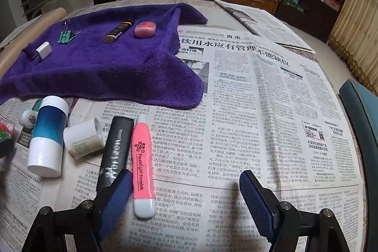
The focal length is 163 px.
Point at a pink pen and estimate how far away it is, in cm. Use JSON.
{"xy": [143, 168], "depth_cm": 11.6}
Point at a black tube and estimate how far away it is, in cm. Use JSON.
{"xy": [116, 152], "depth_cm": 12.1}
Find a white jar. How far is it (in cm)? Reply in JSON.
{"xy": [84, 140], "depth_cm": 11.0}
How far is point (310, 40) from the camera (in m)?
1.418
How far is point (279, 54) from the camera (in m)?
0.235
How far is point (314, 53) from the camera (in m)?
0.280
